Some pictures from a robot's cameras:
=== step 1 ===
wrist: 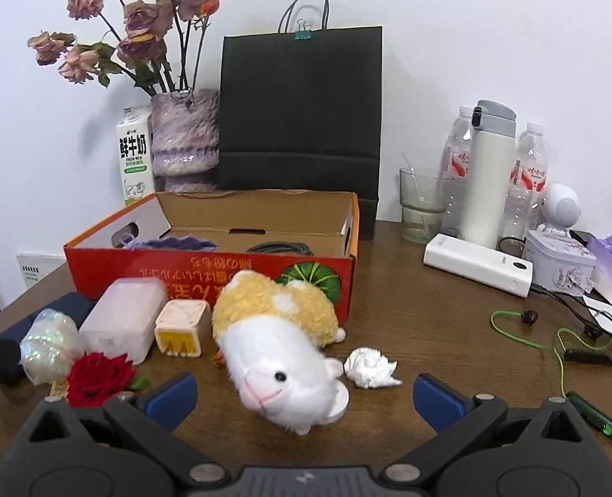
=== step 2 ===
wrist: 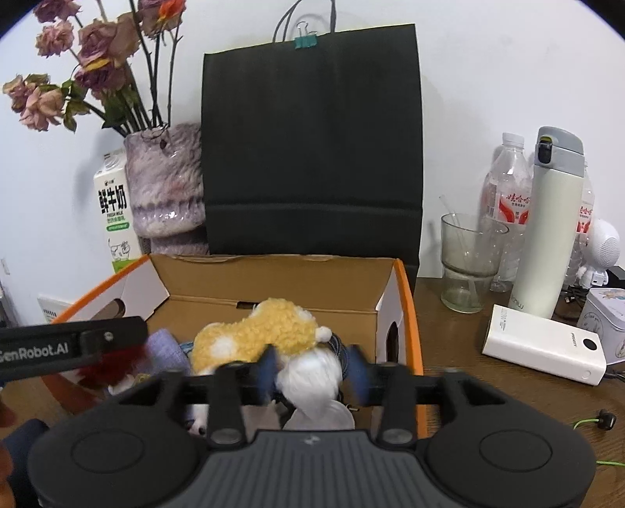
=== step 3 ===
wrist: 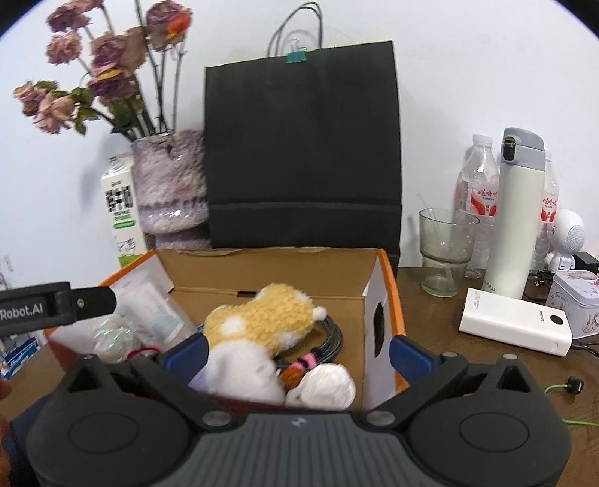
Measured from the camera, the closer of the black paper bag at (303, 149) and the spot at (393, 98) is the spot at (393, 98).
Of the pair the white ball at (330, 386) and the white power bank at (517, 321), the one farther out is the white power bank.
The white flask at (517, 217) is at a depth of 24.9 cm.
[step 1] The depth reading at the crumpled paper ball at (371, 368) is 22.6 cm.
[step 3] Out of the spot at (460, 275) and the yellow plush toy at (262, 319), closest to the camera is the yellow plush toy at (262, 319).
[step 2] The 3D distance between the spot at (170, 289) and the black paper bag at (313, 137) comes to 27.6 cm.
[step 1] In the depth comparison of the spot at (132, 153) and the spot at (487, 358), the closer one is the spot at (487, 358).
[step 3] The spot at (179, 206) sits 36.4 cm from the camera.
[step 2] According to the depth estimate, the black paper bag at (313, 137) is 27.6 cm from the camera.
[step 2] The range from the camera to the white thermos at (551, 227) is 22.1 cm.
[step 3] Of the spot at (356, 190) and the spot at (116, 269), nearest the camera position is the spot at (356, 190).
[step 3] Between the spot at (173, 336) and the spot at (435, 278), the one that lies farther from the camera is the spot at (435, 278).
